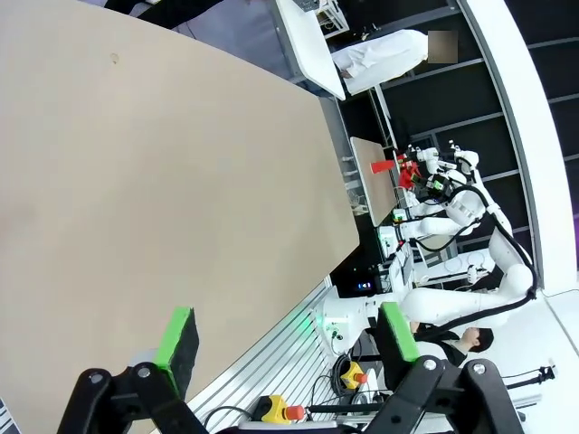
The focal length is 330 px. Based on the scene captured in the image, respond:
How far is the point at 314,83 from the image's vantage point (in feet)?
4.325

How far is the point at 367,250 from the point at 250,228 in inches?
63.55

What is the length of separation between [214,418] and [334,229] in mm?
649

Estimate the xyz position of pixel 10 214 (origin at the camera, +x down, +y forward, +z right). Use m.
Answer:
(-0.008, 0.241, -0.274)

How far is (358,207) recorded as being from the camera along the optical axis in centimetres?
205.0

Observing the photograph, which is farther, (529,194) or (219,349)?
(529,194)

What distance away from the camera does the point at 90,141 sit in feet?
1.133

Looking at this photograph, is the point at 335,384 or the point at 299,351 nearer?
the point at 299,351

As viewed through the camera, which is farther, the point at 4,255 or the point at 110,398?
the point at 4,255

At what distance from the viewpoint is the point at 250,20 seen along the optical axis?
2667 millimetres

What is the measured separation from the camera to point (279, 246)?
2.270 feet

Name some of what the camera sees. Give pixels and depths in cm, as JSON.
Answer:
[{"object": "emergency-stop box", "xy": [276, 410], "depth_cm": 66.2}, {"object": "beige table", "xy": [163, 181], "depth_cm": 44.5}]

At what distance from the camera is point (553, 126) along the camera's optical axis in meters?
3.214

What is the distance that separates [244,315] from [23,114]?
44.7cm

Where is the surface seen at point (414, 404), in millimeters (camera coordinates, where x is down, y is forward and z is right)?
(52, 80, 36)

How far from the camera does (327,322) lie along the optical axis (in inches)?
42.29

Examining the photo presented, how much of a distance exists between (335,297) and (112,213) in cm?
97.6

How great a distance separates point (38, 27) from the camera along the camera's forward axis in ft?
0.898
